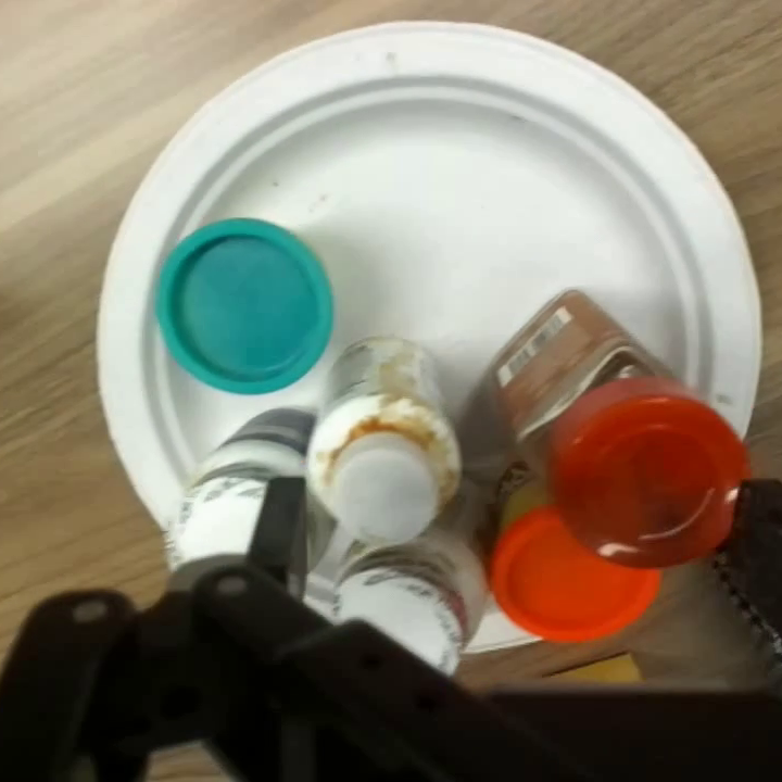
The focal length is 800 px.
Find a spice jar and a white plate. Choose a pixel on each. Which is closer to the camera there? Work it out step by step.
Spice jar: at (635, 452), depth ≈ 17.5 cm
White plate: at (481, 177), depth ≈ 26.4 cm
Comparison: 17.5 < 26.4
Answer: spice jar
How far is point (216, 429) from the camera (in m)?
0.297
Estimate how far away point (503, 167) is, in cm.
26.2
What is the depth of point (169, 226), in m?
0.258
